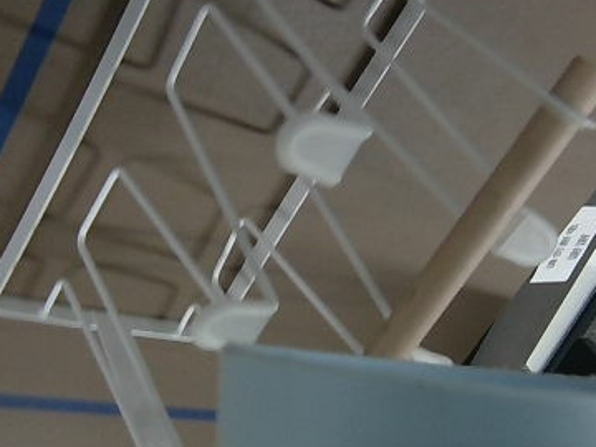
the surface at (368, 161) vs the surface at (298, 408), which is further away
The surface at (368, 161).
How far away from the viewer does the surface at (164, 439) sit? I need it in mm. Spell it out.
Two hundred sixty-seven millimetres.
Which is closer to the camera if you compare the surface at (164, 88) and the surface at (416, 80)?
The surface at (164, 88).
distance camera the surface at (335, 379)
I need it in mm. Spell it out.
Ninety millimetres.
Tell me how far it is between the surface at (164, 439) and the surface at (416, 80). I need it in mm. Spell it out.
Two hundred forty-three millimetres.
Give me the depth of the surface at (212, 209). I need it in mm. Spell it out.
Four hundred eight millimetres.
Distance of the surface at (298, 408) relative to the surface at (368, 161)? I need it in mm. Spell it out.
Three hundred fifty-three millimetres.
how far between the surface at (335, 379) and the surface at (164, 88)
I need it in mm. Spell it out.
Two hundred eighty-four millimetres.
